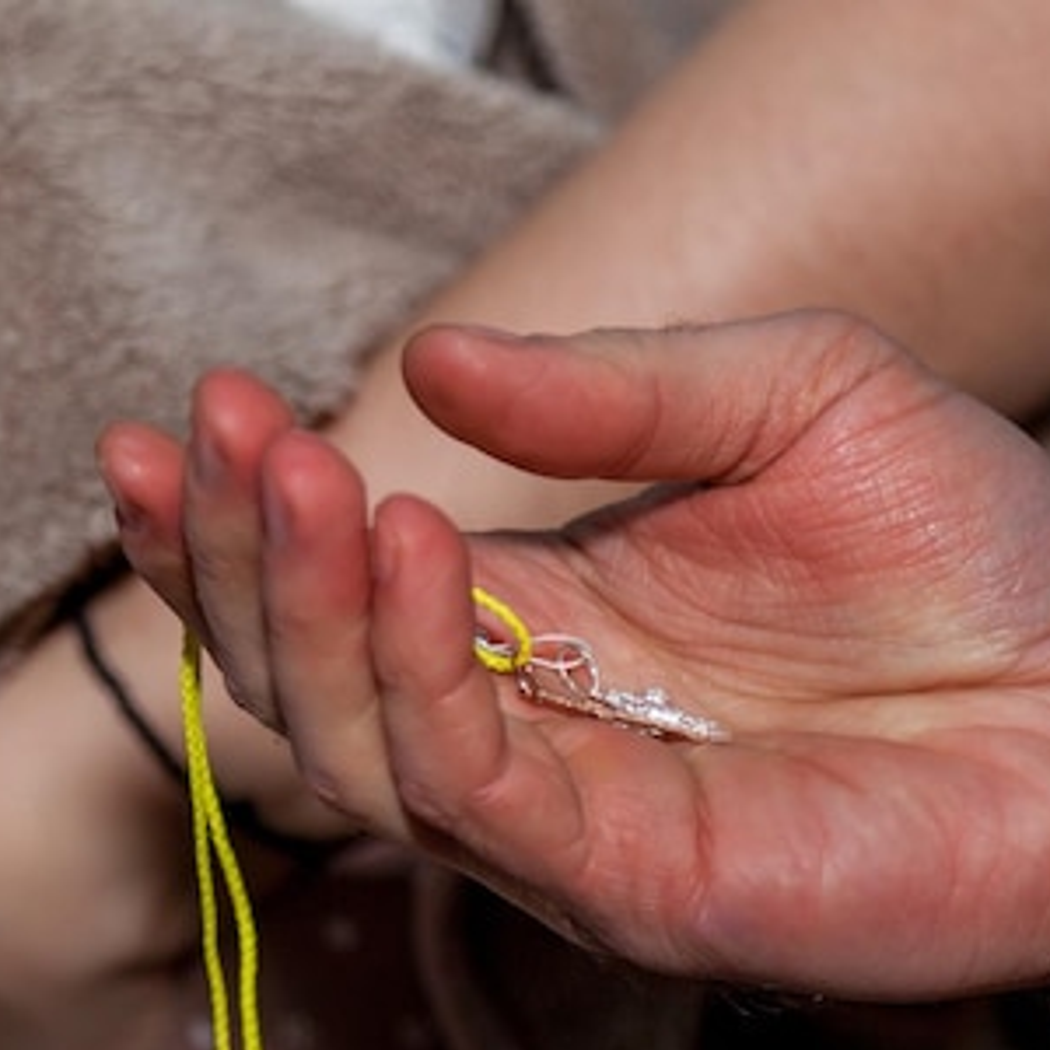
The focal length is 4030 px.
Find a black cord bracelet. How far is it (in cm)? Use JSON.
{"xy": [173, 761], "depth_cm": 71.9}
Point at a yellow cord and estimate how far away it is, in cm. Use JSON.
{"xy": [246, 1030], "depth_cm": 62.7}
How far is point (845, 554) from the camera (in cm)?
62.5
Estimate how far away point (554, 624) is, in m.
0.63
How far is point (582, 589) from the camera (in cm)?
63.7
